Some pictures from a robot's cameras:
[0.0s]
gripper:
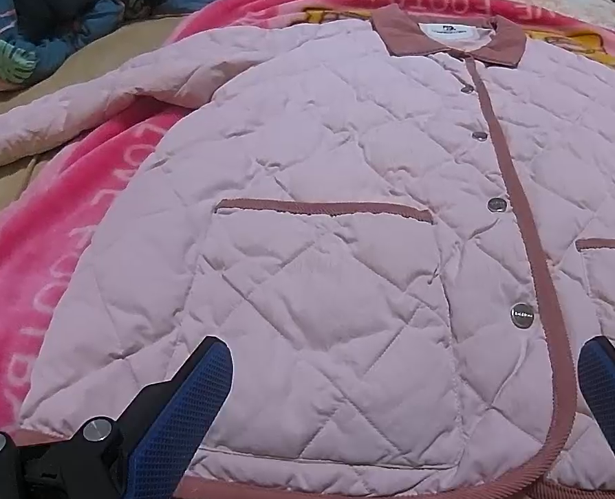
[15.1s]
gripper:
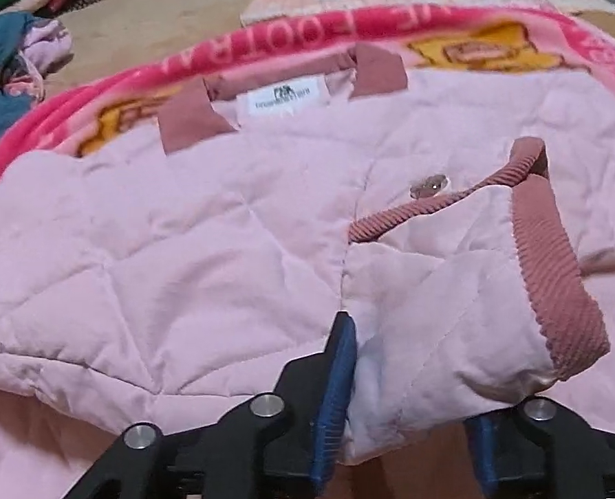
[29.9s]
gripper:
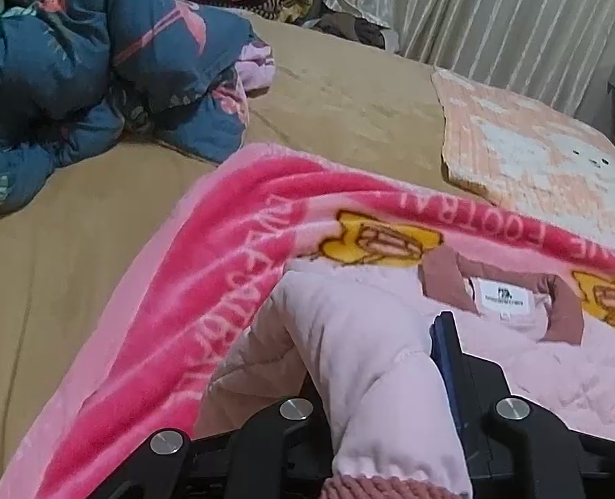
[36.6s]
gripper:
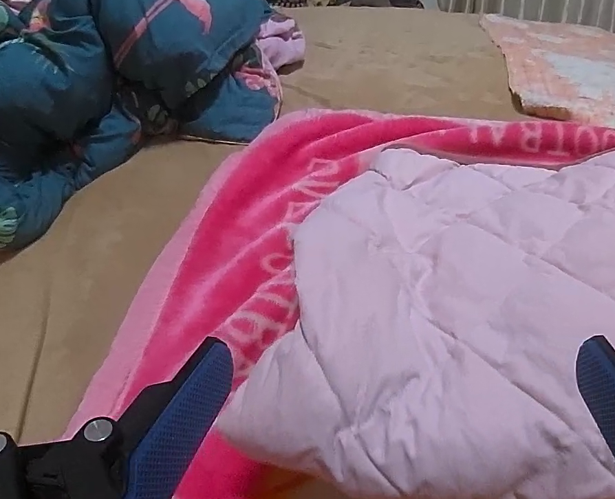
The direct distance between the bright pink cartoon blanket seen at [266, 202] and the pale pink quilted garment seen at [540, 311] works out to 13.0 in.
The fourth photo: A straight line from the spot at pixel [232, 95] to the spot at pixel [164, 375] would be 18.6 in long.
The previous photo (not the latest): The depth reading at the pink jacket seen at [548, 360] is 14.6 in.
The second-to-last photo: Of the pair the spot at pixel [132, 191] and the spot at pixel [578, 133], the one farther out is the spot at pixel [578, 133].
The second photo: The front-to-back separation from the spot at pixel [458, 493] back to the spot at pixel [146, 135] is 9.1 in.
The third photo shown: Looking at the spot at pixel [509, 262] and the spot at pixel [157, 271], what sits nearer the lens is the spot at pixel [157, 271].
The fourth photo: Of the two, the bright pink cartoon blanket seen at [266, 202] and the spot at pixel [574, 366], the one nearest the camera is the spot at pixel [574, 366].
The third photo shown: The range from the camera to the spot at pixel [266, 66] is 38.0 in.
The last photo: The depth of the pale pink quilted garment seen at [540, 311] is 7.4 in.
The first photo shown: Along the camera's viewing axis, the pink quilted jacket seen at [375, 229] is 10.0 in out.
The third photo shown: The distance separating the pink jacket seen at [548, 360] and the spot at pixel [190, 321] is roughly 14.8 in.
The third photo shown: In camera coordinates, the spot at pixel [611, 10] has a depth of 72.9 in.
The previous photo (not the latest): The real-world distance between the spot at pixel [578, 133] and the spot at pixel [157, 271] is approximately 58.8 in.
